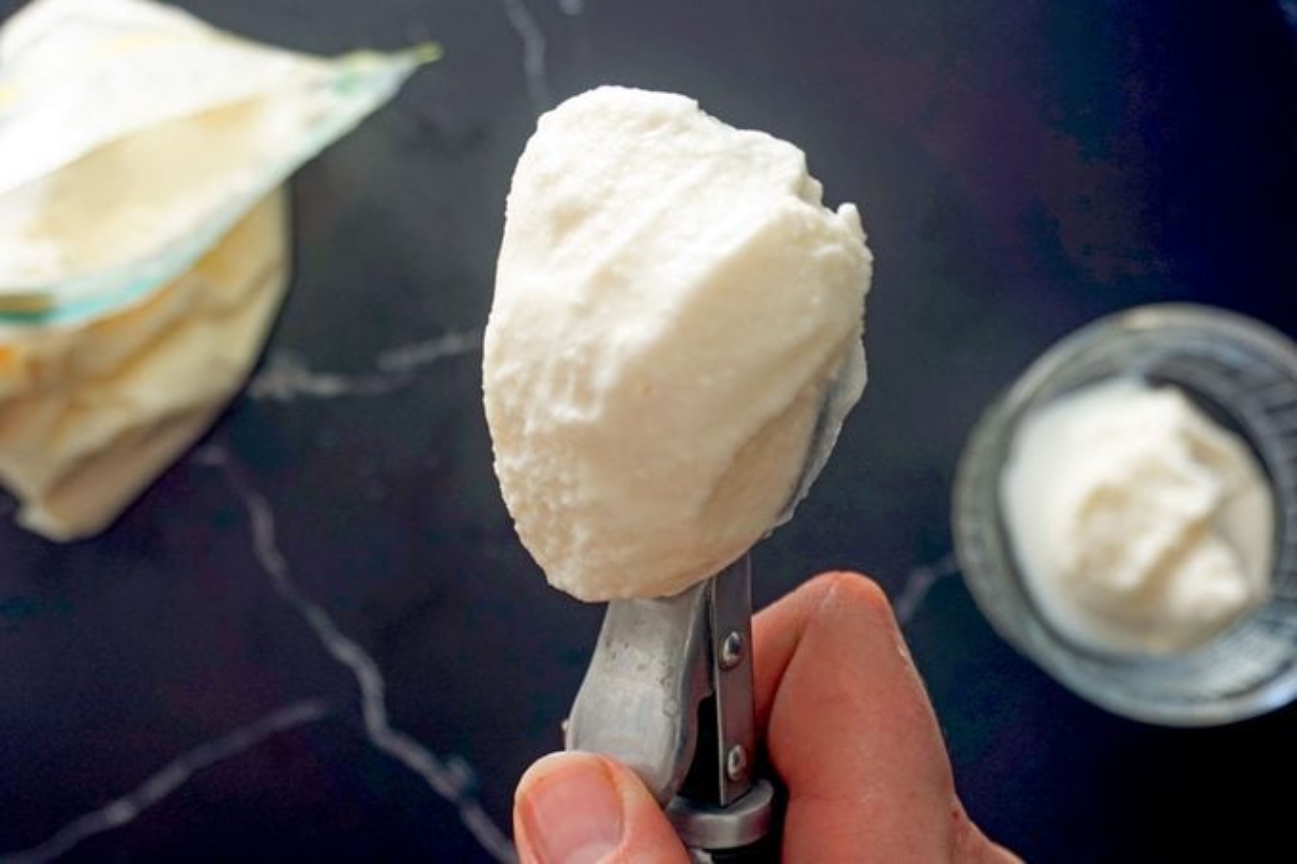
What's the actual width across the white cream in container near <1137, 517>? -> 2.1 in
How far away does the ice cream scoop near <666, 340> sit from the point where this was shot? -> 11.3 in
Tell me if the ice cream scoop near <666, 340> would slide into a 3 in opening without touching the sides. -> Yes
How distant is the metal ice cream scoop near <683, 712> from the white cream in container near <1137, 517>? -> 6.5 in
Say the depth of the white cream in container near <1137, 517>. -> 17.6 in
